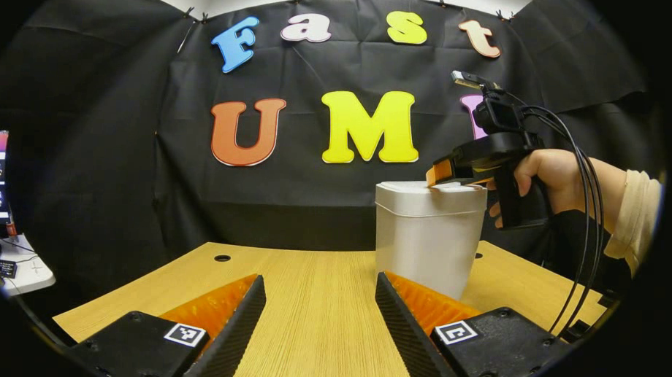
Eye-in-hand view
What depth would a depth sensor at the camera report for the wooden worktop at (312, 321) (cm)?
37.0 cm.

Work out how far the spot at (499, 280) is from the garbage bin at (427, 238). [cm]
33.1 cm.

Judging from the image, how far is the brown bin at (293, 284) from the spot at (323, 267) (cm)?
Brown bin not found.

